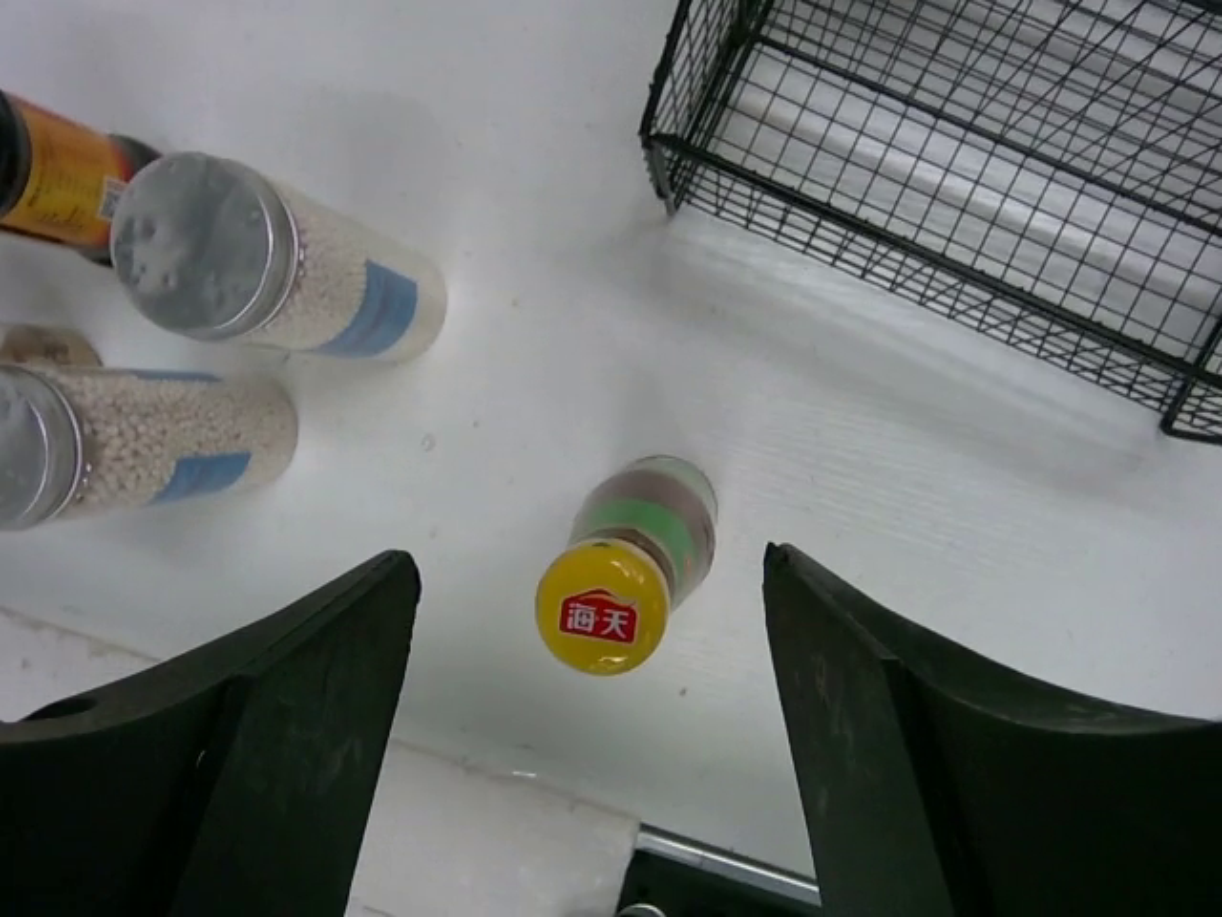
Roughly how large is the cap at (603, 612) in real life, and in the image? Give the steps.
True span: about 3.2 cm
Edges: (603, 539), (603, 673)
Span in the image = 673 - 539 = 134 px
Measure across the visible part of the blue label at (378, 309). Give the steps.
True span: about 4.0 cm
Edges: (351, 356), (400, 274)
Span in the image = sqrt((400 - 351)^2 + (356 - 274)^2) = 96 px
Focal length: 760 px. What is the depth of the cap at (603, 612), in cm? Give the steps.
Depth = focal length * true span / span in the image = 760 * 3.2 / 134 = 18.1 cm
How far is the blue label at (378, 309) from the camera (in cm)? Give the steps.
Depth = focal length * true span / span in the image = 760 * 4.0 / 96 = 31.7 cm
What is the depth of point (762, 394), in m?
0.359
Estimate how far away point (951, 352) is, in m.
0.347
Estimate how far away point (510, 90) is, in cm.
36.1
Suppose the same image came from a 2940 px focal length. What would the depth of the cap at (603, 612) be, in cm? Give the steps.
Depth = focal length * true span / span in the image = 2940 * 3.2 / 134 = 70.2 cm
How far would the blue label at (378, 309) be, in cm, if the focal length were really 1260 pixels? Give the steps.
Depth = focal length * true span / span in the image = 1260 * 4.0 / 96 = 52.5 cm
